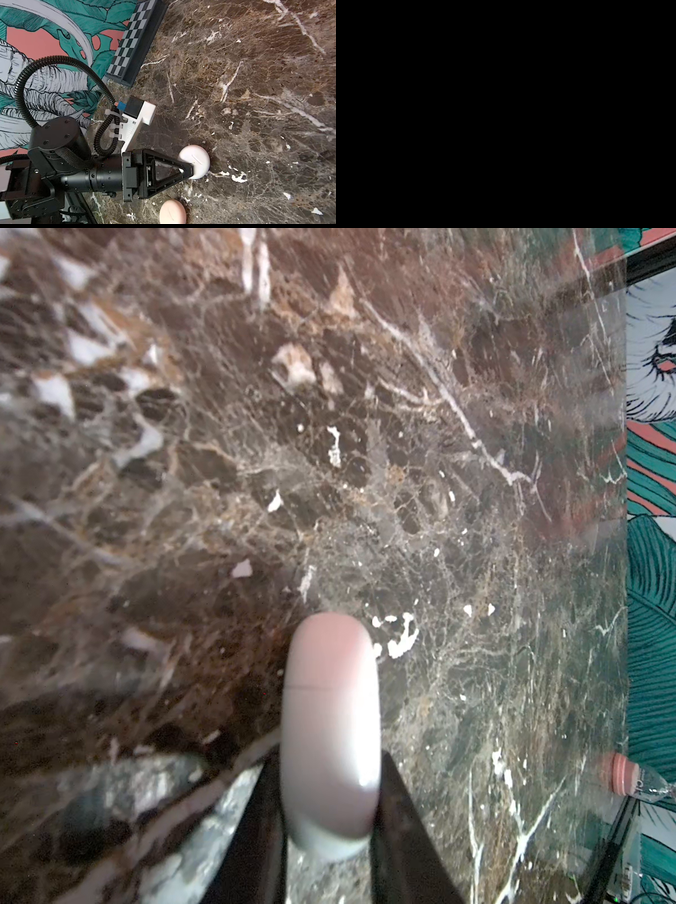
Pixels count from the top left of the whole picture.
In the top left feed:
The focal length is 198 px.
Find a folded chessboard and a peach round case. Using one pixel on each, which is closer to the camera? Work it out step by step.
Folded chessboard: at (138, 43), depth ~ 54.9 cm
Peach round case: at (172, 216), depth ~ 31.3 cm
Depths: 31.3 < 54.9
Closer to the camera: peach round case
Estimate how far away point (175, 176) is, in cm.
30.1
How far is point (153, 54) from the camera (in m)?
0.543
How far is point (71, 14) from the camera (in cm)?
65.0
